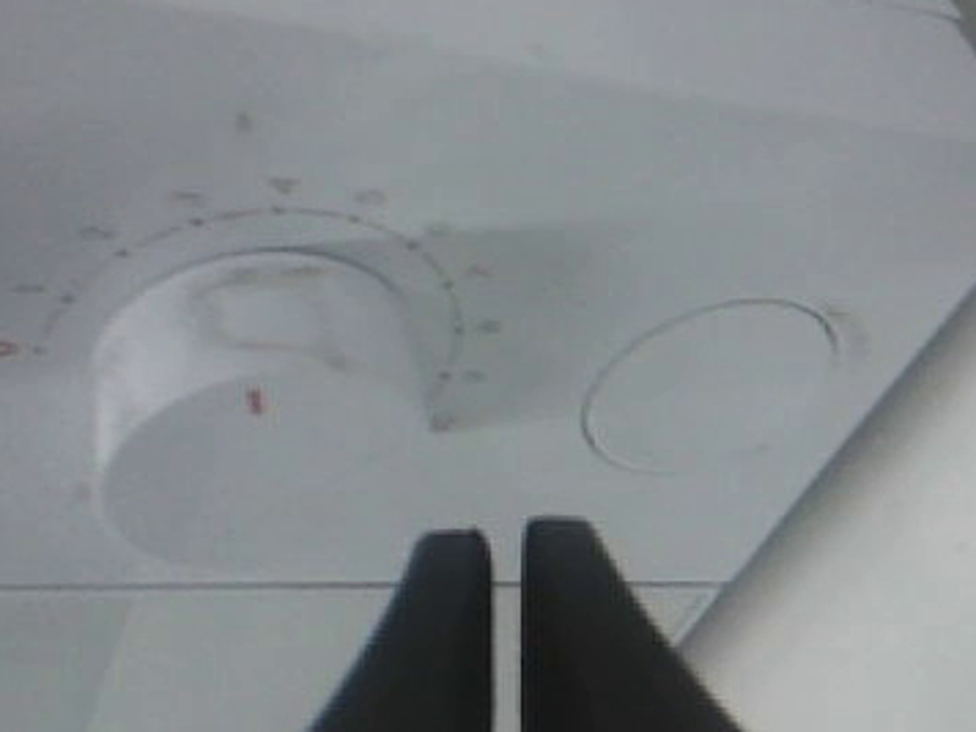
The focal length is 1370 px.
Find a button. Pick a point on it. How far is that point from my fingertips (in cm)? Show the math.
Where the fingertips would meet: at (479, 623), depth ≈ 12.0 cm
Button: at (711, 385), depth ≈ 18.5 cm
Ahead = object depth - fingertip depth = 18.5 - 12.0 = 6.5 cm
Right of the fingertips ≈ 3.1 cm
Down from the fingertips ≈ -1.5 cm
Total distance = sqrt(ahead^2 + right^2 + down^2) = sqrt(6.5^2 + 3.1^2 + (-1.5)^2) = 7.4 cm
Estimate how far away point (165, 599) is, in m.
0.190
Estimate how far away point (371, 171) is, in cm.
14.6
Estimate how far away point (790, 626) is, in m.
0.237
